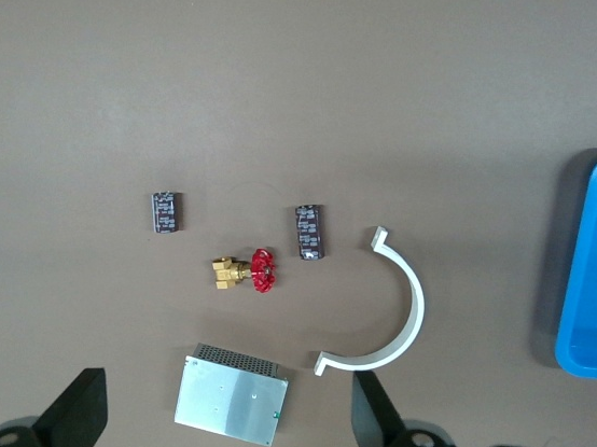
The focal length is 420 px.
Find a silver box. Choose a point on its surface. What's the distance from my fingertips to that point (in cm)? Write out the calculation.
Where the fingertips would meet: pixel (229, 393), depth ≈ 16.4 cm
Silver box: pixel (232, 394), depth ≈ 51.8 cm
Ahead = object depth - fingertip depth = 51.8 - 16.4 = 35.4 cm
Right of the fingertips ≈ -1.9 cm
Down from the fingertips ≈ 13.6 cm
Distance = sqrt(ahead^2 + right^2 + down^2) = sqrt(35.4^2 + (-1.9)^2 + 13.6^2) = 38.0 cm
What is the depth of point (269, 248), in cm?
51.2
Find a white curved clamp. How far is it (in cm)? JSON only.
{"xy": [383, 357], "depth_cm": 50.6}
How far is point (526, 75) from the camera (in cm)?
44.7
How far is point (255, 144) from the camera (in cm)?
48.8
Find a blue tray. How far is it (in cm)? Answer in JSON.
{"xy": [577, 343], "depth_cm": 49.7}
